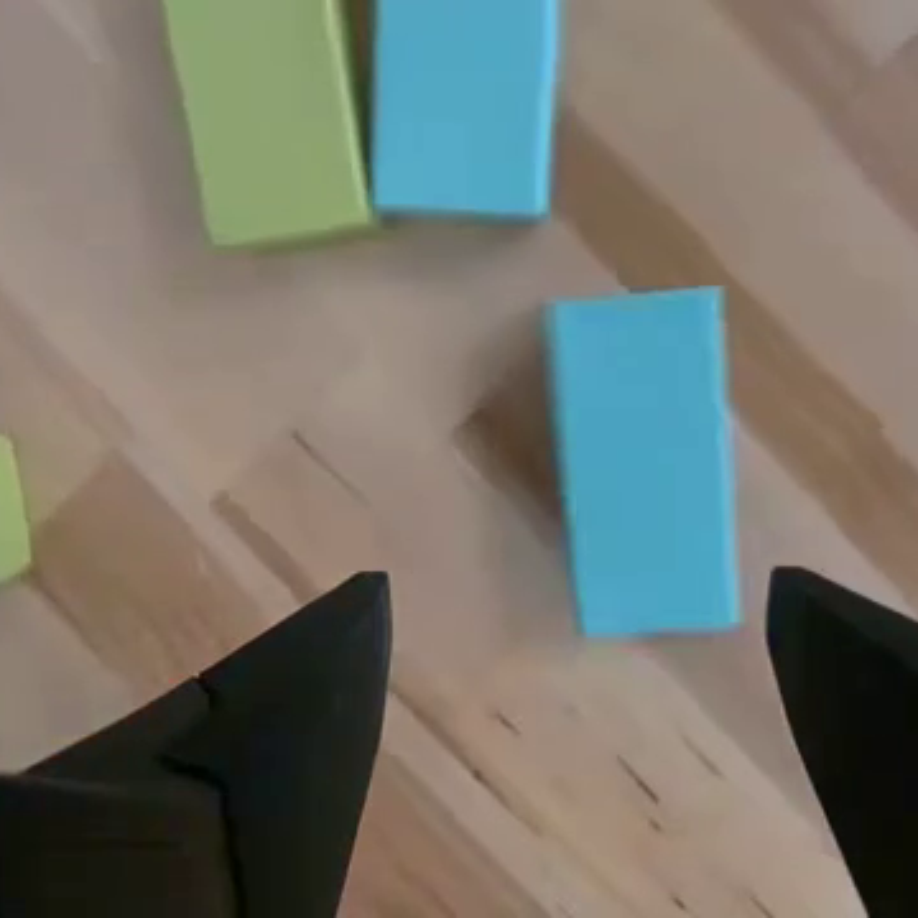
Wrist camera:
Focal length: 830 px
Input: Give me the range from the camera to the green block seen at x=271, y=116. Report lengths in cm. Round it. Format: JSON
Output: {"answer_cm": 14}
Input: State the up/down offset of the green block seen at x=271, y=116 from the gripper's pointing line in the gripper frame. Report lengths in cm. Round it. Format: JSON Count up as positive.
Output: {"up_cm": 6}
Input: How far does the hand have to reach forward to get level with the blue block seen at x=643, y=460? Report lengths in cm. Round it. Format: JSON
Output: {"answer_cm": 4}
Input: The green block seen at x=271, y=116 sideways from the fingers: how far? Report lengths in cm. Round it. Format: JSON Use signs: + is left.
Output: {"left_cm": 5}
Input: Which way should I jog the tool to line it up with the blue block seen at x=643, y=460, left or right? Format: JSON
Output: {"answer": "right"}
